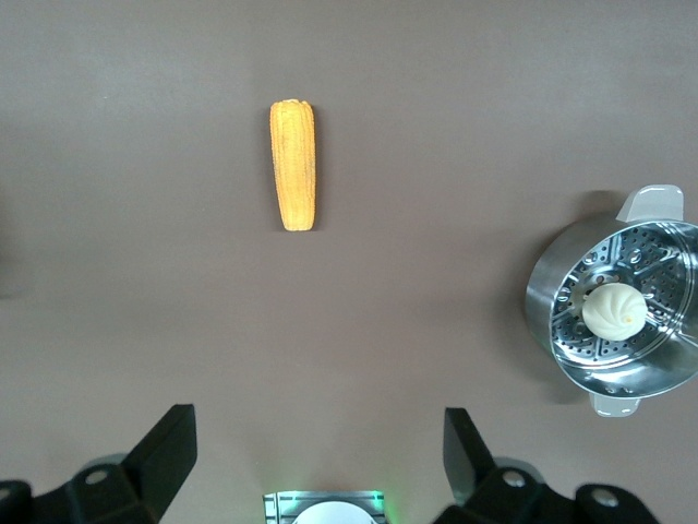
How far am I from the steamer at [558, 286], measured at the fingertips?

~42.8cm

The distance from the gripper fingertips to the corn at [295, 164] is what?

~37.8cm

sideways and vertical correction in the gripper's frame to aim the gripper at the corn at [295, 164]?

left 5.2cm and up 13.7cm

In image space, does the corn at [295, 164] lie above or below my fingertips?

above

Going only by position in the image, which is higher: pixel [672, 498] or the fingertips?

the fingertips

